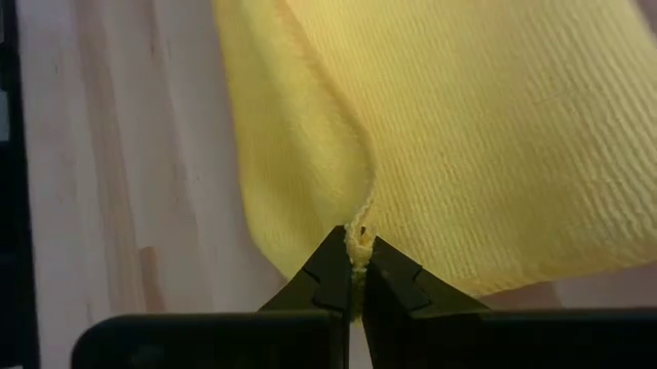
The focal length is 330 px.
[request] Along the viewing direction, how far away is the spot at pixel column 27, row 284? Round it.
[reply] 21 cm
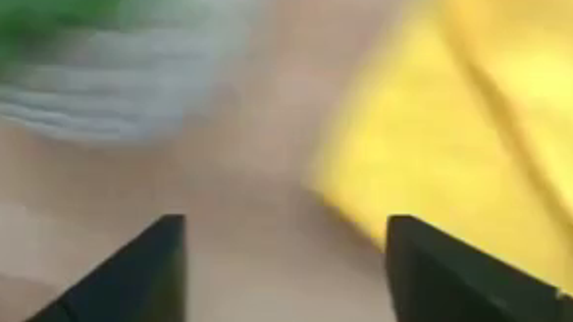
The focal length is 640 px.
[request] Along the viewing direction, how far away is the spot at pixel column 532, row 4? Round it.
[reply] 26 cm
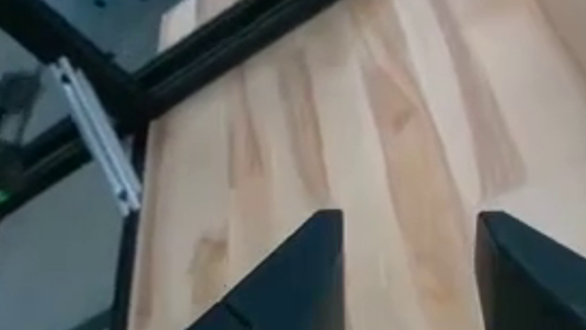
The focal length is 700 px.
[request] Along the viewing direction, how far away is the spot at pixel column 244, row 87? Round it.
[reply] 64 cm
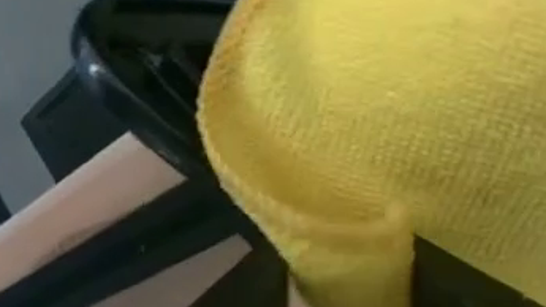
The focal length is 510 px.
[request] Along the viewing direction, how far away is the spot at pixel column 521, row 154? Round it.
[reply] 9 cm
